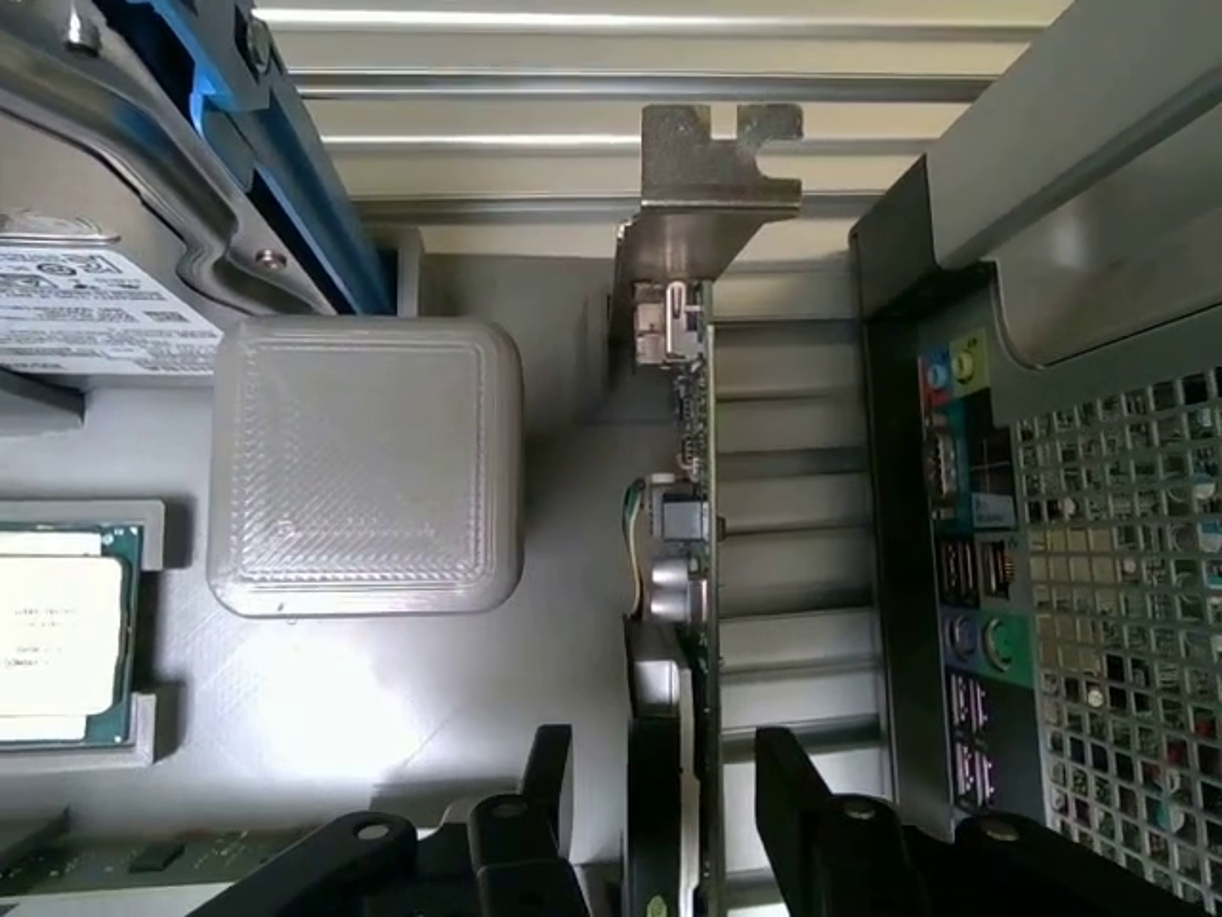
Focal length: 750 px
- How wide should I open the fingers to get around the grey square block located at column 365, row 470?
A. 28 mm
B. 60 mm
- A.
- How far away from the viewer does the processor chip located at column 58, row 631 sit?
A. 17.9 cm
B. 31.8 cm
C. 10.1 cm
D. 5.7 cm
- A.
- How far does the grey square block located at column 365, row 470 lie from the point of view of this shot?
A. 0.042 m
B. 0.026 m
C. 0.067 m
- C.
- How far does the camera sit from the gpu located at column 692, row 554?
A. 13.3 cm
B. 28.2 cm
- A.
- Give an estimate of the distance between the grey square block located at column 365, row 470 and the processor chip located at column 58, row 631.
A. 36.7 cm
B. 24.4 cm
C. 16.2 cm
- C.
